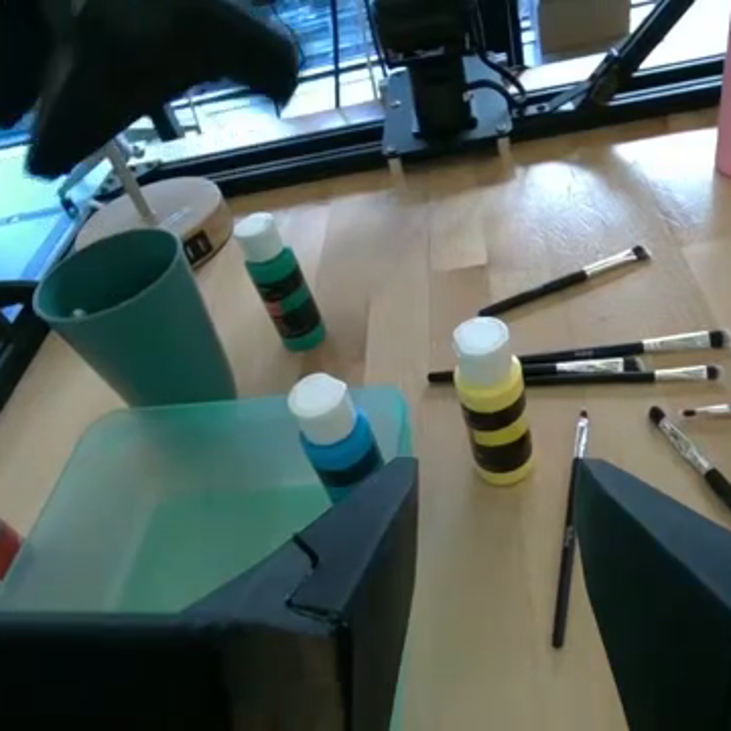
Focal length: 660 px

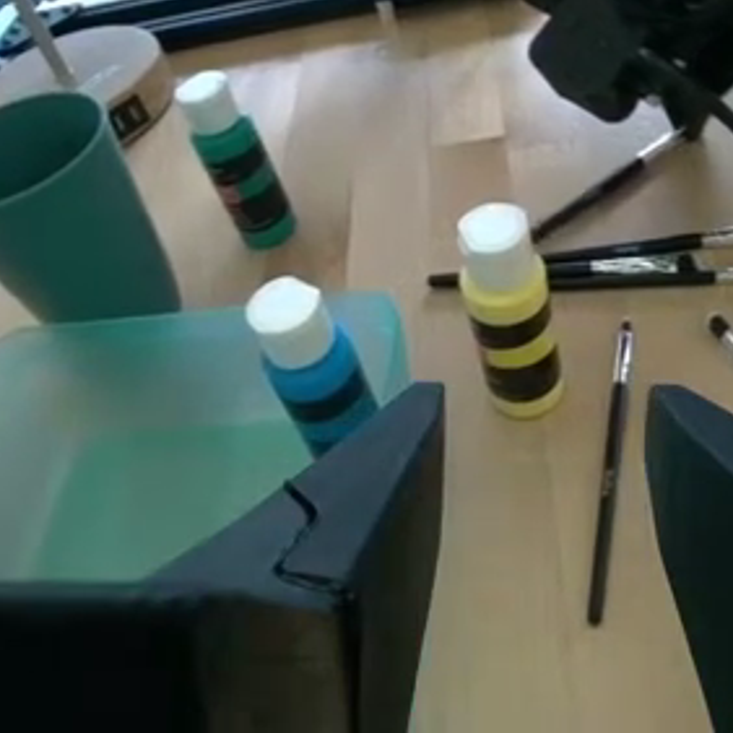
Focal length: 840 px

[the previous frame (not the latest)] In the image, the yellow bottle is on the right.
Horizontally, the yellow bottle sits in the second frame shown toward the right.
